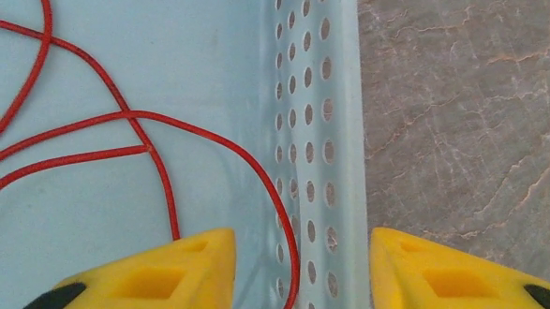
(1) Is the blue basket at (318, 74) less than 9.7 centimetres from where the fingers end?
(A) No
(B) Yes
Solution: (B)
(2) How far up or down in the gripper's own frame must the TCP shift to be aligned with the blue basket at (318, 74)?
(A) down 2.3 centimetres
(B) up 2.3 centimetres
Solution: (B)
